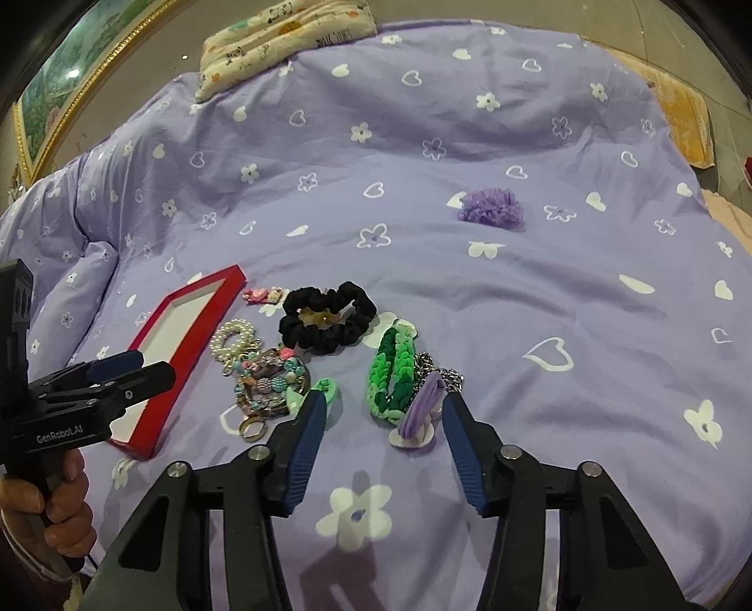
Operator: For a vector drawn from the black scrunchie to the purple pompom in image coordinates, does its horizontal component point right or left? Return JSON.
Robot: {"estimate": "right"}
Operator: Scanning this photo from top to bottom, which do you reach first, the purple pompom or the black scrunchie? Return JSON.
Robot: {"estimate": "the purple pompom"}
Operator: A cursor meant for the black scrunchie was placed on the purple pompom by mistake. Which direction, as seen in this photo, corrects it: right or left? Return JSON.
Robot: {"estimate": "left"}
